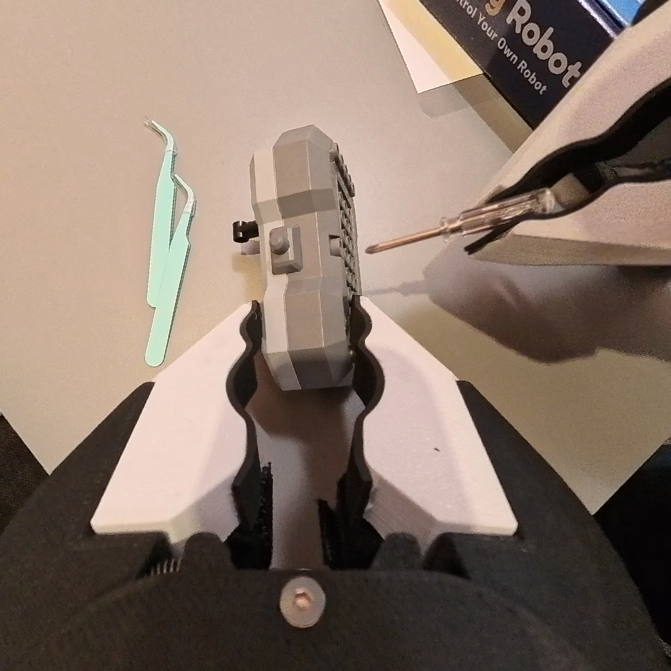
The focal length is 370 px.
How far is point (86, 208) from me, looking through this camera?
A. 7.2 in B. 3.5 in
A
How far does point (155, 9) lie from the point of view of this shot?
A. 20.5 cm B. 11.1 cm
A
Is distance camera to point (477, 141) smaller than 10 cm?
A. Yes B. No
B
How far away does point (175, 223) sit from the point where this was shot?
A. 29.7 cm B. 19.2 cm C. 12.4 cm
B
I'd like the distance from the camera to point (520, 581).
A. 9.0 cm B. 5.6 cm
B
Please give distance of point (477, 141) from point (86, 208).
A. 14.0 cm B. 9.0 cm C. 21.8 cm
C
